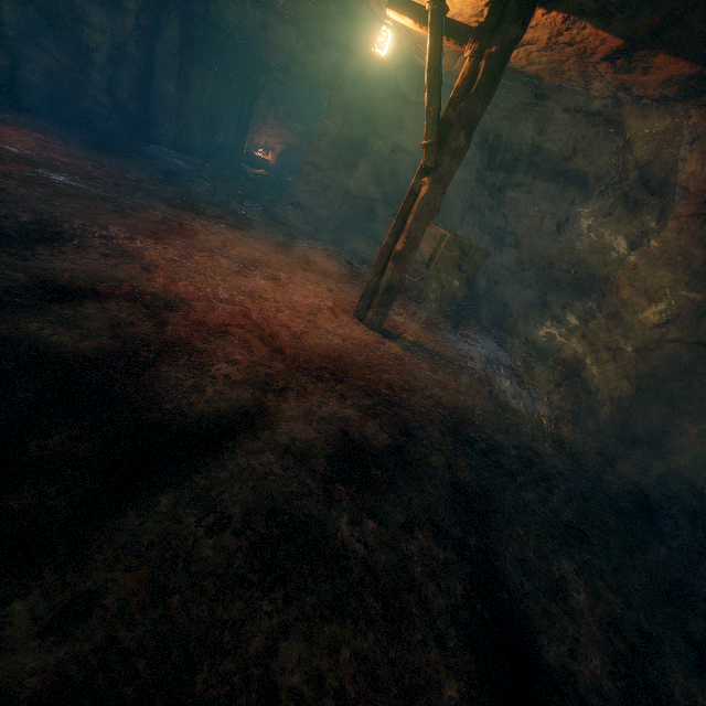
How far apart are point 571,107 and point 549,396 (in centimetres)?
683

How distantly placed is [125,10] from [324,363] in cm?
1426

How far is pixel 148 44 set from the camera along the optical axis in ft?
40.4

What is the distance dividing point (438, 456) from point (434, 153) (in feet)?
13.3

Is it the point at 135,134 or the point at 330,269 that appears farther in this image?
the point at 135,134

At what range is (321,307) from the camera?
581 cm

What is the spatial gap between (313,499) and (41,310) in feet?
9.95

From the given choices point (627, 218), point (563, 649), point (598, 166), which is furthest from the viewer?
point (598, 166)

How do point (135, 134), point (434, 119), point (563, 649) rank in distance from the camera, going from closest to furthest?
1. point (563, 649)
2. point (434, 119)
3. point (135, 134)

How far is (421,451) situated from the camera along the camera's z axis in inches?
142

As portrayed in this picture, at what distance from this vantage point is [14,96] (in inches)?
383

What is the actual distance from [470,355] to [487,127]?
7.60m

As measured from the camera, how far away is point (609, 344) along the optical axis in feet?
19.8

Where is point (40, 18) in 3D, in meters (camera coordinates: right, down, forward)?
(-8.99, -9.63, 10.15)

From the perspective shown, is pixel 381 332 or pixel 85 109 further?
pixel 85 109

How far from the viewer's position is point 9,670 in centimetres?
139

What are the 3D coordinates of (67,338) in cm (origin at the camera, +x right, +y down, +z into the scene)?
(-250, -13, 309)

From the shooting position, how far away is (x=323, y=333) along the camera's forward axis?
5.14 m

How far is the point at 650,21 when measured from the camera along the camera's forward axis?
407 centimetres

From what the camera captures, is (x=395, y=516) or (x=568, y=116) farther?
(x=568, y=116)

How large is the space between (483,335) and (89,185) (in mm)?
8618

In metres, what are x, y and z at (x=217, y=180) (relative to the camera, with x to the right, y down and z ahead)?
(-4.67, -5.97, 12.20)

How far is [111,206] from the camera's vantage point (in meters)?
5.78
